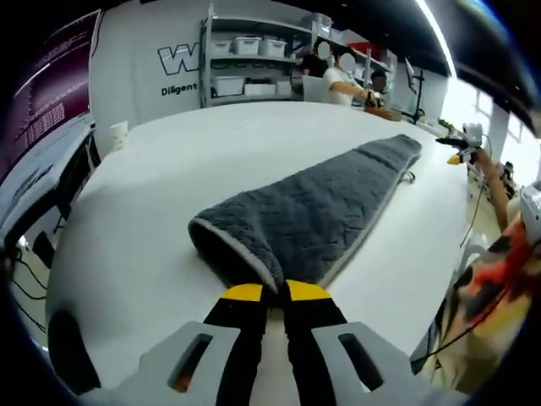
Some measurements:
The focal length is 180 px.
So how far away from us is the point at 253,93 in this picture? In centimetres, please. 211.8 centimetres
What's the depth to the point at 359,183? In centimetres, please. 22.8 centimetres
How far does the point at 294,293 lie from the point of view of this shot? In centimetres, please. 9.0 centimetres
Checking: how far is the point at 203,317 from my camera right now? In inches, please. 4.3 inches
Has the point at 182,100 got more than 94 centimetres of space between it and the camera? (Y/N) Y
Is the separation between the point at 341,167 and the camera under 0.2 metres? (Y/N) N
